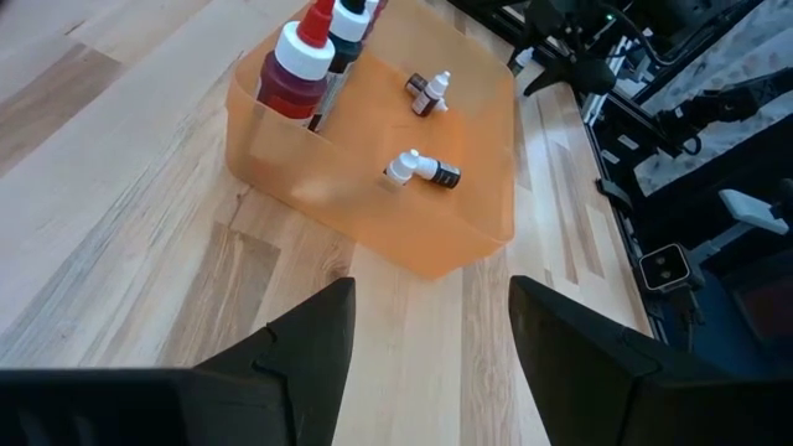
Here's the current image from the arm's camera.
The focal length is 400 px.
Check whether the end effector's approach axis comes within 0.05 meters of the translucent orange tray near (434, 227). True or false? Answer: true
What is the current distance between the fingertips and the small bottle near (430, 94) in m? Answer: 0.309 meters
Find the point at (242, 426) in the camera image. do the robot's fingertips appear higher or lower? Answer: higher
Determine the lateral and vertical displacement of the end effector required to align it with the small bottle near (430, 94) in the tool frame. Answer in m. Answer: 0.018 meters right / 0.043 meters up
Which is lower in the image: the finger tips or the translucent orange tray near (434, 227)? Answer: the finger tips
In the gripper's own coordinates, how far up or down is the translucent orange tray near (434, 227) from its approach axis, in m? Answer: 0.027 meters down
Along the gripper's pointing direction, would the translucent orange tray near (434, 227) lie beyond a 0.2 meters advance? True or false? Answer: false
